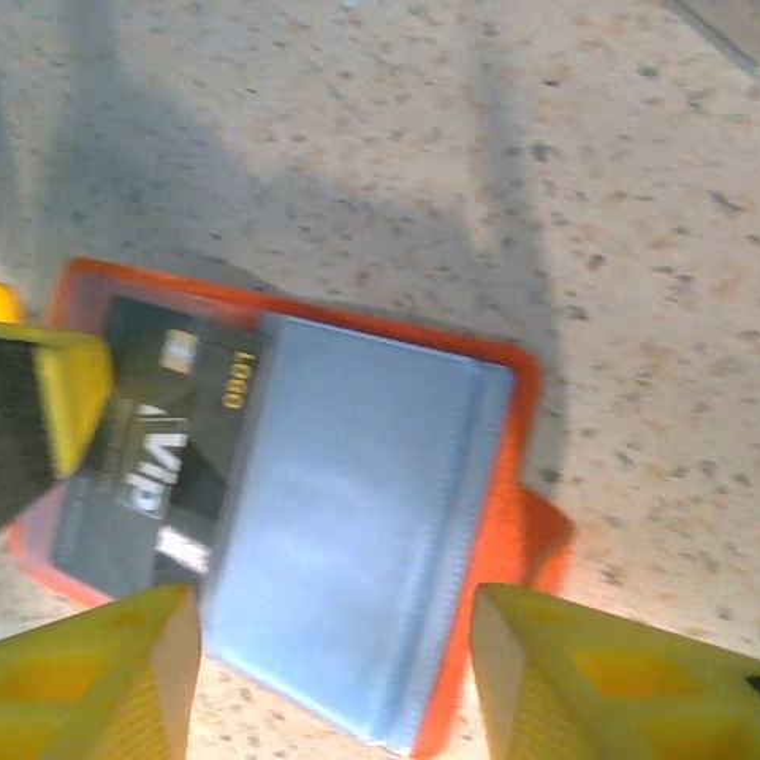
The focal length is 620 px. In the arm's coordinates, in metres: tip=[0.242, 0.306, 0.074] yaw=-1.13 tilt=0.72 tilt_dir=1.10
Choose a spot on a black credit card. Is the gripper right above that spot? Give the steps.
Black credit card: pixel (155, 448)
Spot straight below the gripper: (442, 558)
Gap right in the picture ≈ -0.080 m
Gap up in the picture ≈ 0.025 m
Picture right, in the arm's axes = (cos(yaw), sin(yaw)) = (cos(-1.13), sin(-1.13)) = (0.427, -0.904)
Picture up, in the arm's axes = (-sin(yaw), cos(yaw)) = (0.904, 0.427)
Move = gap right × picture right + gap up × picture up = -0.080 × (0.427, -0.904) + 0.025 × (0.904, 0.427) = (-0.012, 0.083) m
New position = tip + move = (0.242, 0.306) + (-0.012, 0.083) = (0.230, 0.389) m
Distance to move = √((-0.012)² + 0.083²) = 0.084 m
Lined up (within 0.02 m)? 0.084 ≥ 0.02, so no
